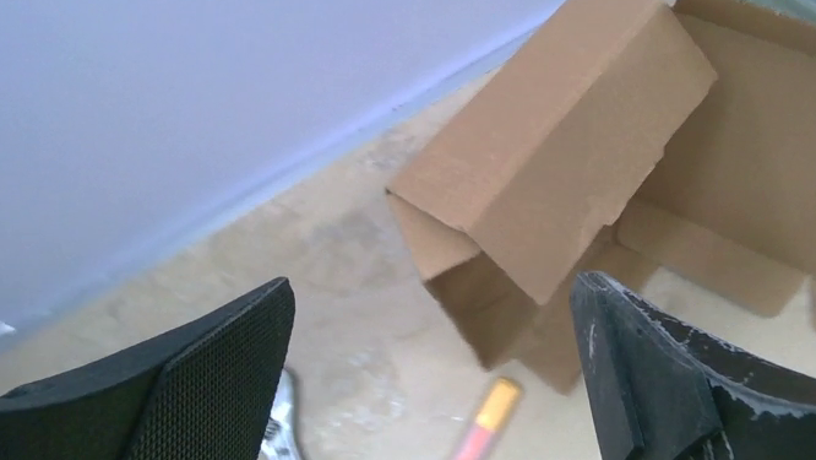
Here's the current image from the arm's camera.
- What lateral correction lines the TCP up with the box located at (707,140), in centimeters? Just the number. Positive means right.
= +19.1
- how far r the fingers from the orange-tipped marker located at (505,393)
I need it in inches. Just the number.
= 13.8
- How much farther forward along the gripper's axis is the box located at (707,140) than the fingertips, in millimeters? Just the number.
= 217
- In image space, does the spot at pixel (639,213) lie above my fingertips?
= yes
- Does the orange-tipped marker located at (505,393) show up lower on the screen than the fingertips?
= yes
